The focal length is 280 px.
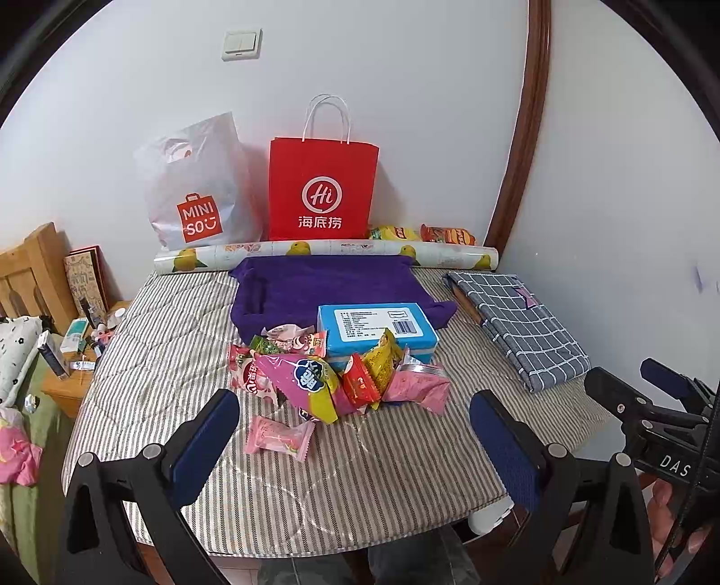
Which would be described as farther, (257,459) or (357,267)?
(357,267)

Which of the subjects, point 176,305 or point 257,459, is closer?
point 257,459

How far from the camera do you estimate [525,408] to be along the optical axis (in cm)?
34.8

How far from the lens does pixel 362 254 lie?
0.597m

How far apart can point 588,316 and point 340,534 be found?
0.703 meters

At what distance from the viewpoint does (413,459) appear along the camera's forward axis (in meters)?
0.281

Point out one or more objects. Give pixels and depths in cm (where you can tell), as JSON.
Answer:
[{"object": "white plastic bag", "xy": [197, 188], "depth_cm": 44.1}, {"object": "purple fabric bin", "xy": [324, 288], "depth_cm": 53.1}, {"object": "paper roll", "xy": [326, 247], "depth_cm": 57.3}, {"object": "blue box", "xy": [375, 331]}, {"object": "red paper bag", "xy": [322, 188], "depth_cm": 53.7}, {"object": "cluttered bedside stand", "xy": [72, 359]}]

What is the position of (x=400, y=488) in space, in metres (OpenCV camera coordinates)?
(0.047, 0.187, 0.250)

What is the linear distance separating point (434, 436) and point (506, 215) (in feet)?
2.465

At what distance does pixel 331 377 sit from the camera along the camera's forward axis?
29.4 cm

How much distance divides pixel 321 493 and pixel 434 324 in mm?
330

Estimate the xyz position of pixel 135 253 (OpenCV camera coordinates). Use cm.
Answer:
(-64.1, -17.3, 60.1)

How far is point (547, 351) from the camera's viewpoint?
1.442 feet

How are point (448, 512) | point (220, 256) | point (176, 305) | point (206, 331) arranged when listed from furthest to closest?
point (220, 256)
point (176, 305)
point (206, 331)
point (448, 512)

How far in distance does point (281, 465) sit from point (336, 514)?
7.9 centimetres

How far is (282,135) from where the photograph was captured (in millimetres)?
534

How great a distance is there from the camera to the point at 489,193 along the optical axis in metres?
0.745

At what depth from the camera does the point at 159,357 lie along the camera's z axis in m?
0.336
